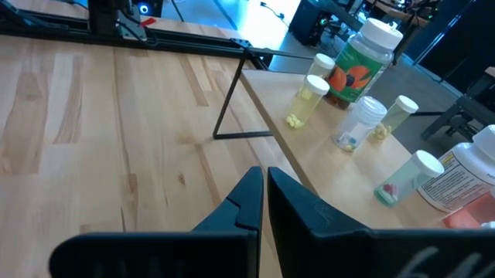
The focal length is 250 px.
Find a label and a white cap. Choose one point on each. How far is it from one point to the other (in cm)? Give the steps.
Label: pixel (456, 188), depth ≈ 25.5 cm
White cap: pixel (377, 31), depth ≈ 30.3 cm
Gap across the image ≈ 19.1 cm
Depth gap = 30.3 - 25.5 = 4.8 cm
Total distance = √(gap across the image² + depth gap²) = √(19.1² + 4.8²) = 19.7 cm
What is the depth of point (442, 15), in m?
4.004
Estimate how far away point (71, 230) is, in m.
0.277
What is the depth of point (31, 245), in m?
0.256
